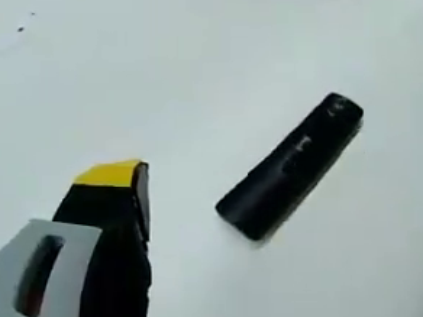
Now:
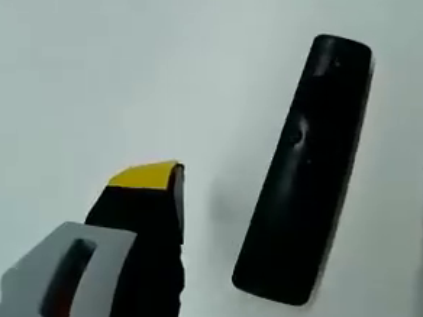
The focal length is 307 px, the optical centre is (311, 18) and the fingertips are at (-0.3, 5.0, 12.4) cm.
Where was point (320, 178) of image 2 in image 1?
[300, 173]
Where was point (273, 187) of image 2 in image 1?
[269, 164]
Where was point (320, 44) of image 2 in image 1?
[330, 98]
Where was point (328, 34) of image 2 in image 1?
[337, 93]
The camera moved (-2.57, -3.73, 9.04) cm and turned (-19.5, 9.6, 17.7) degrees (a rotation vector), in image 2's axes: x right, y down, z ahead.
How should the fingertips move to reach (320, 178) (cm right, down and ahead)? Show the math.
Same point in image 1: (300, 173)
Lens distortion: significant, but it mostly cancels in the depth
Corrected for the turn = (300, 173) rotated by (19.5, -9.6, -17.7) degrees = (280, 63)
Parallax in y = 63 - 178 = -115 px
Pixels from centre = 63 - 18 = 45 px
Depth = (focal length * move down - pixels from centre * move ahead) / parallax = (307 * (-3.73) - 45 * 9.04) / (-115) = (-1145.11 - 406.8) / (-115) = -1551.91 / (-115) = 13.5 cm
Right of the camera ~ 0.5 cm
Down from the camera ~ 7.8 cm
From the fingertips = (right, down, depth) - fingertips = (0.5, 7.8, 13.5) - (-0.3, 5.0, 12.4) = (0.8, 2.8, 1.1) cm
Between the fingers? no
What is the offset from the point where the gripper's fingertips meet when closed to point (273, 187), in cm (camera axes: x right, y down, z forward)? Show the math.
Same point in image 1: (269, 164)
Lens distortion: significant, but it mostly cancels in the depth
Corrected for the turn = (269, 164) rotated by (19.5, -9.6, -17.7) degrees = (251, 66)
Parallax in y = 66 - 187 = -121 px
Pixels from centre = 66 - 18 = 48 px
Depth = (focal length * move down - pixels from centre * move ahead) / parallax = (307 * (-3.73) - 48 * 9.04) / (-121) = (-1145.11 - 433.92) / (-121) = -1579.03 / (-121) = 13.0 cm
Right of the camera ~ -1.9 cm
Down from the camera ~ 8.0 cm
From the fingertips = (right, down, depth) - fingertips = (-1.9, 8.0, 13.0) - (-0.3, 5.0, 12.4) = (-1.6, 3.0, 0.6) cm
Between the fingers? no
